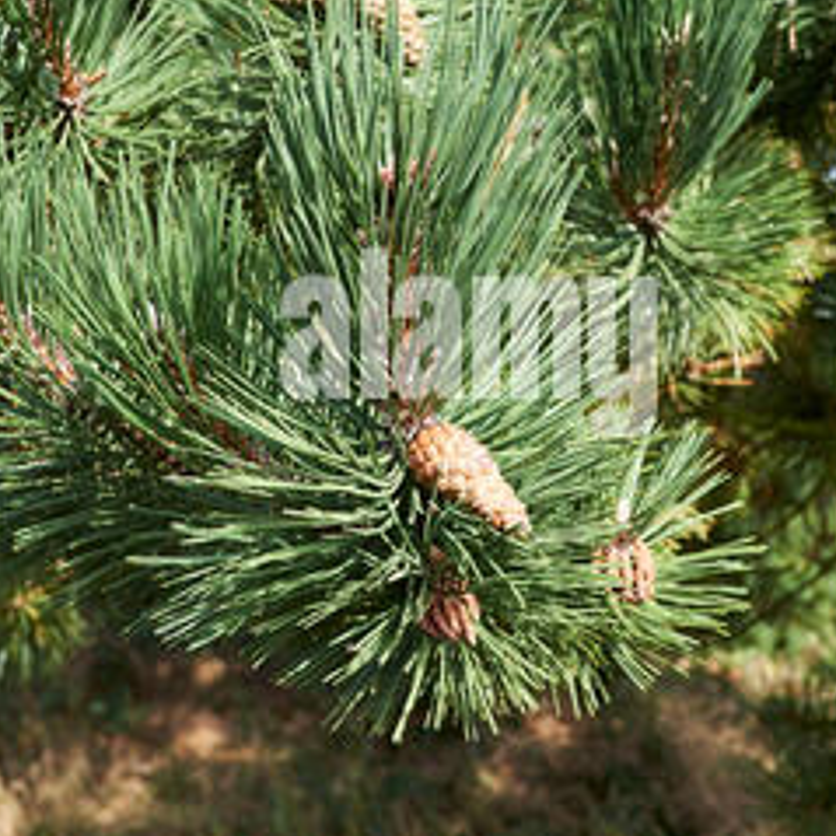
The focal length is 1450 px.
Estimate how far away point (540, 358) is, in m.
0.63
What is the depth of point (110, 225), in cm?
62.1
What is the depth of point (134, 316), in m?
0.60
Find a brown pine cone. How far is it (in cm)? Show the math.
Position in the image: (466, 473)
Opposite edges: (418, 431), (526, 529)
Span in pixels = √((526 - 418)² + (529 - 431)²) = 146 px
Actual span ≈ 6.0 cm
Distance = focal length × actual span / span in pixels = 1450 × 6.0 / 146 = 59.6 cm
